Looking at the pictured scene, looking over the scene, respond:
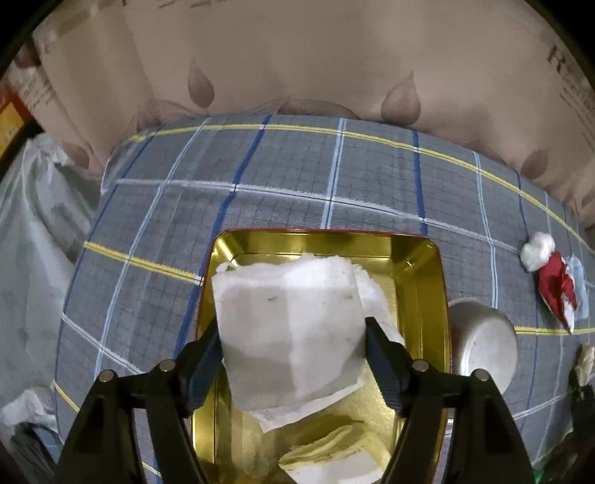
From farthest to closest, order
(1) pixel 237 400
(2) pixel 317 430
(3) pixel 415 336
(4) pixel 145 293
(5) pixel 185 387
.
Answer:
(4) pixel 145 293, (3) pixel 415 336, (2) pixel 317 430, (1) pixel 237 400, (5) pixel 185 387

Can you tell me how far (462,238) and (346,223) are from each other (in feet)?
0.46

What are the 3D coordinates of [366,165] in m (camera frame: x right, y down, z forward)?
(0.085, -0.106, 0.242)

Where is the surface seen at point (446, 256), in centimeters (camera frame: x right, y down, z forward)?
(15.9, 0.0, 19.9)

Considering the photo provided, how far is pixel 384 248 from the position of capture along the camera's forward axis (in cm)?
17.7

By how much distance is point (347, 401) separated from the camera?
0.15 m

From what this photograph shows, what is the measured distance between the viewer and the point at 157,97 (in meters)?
0.27

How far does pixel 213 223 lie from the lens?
22.4cm

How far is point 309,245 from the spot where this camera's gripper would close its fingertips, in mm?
69

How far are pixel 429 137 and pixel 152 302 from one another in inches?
15.76

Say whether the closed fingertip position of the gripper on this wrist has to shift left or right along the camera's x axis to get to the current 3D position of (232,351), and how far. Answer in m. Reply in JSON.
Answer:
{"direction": "left", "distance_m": 0.027}

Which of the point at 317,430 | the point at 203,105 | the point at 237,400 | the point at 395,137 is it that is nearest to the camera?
the point at 237,400

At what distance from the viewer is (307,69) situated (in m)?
0.21

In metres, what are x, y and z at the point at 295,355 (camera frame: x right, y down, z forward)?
(0.001, 0.045, 0.097)

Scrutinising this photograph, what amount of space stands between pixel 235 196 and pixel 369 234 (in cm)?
14.8

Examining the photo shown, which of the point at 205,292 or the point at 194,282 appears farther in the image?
the point at 194,282

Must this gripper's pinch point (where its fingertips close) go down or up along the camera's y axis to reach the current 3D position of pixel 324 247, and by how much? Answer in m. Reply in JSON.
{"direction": "up", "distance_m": 0.043}

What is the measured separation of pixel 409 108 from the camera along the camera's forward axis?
0.742ft

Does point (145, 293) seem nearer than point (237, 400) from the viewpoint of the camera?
No

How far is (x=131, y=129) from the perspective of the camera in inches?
11.74

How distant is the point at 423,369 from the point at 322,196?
19.4cm

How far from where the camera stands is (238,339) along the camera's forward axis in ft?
0.31

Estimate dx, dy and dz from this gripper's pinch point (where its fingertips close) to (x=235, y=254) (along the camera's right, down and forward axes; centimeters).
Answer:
(-4.9, -3.7, 6.1)

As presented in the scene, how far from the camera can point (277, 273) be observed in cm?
10.6

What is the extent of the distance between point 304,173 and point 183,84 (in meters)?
0.25

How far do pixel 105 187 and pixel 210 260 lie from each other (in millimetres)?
305

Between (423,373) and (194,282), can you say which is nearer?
(423,373)
